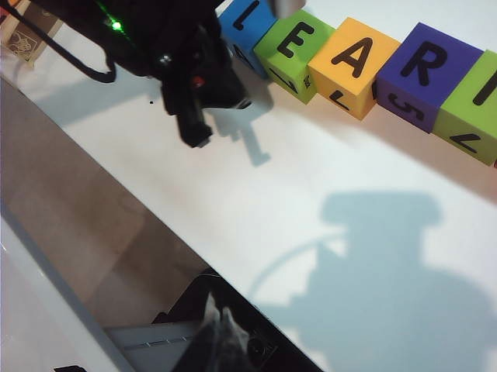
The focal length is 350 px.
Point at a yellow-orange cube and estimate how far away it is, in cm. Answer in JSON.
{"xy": [344, 67], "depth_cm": 27.3}
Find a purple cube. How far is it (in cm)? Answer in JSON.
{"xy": [423, 71], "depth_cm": 25.2}
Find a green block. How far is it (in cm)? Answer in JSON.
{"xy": [285, 50], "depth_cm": 29.4}
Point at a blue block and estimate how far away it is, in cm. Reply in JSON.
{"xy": [245, 21], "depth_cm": 31.4}
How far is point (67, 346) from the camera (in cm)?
37.3
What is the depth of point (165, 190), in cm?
36.6
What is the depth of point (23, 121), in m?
1.774
